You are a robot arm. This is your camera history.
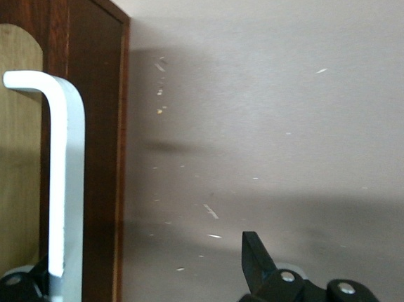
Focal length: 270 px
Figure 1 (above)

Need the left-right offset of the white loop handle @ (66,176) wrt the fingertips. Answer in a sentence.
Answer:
For the fingers to line up with the white loop handle @ (66,176), the hand should shift 1.4 inches to the left.
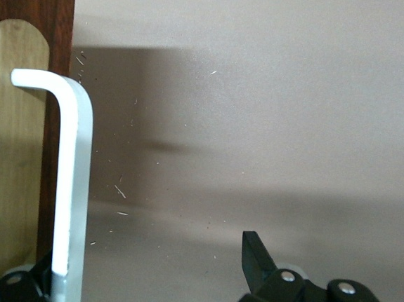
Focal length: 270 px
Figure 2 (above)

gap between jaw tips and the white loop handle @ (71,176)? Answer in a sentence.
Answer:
The white loop handle @ (71,176) lies roughly 3.2 inches from the fingertips.
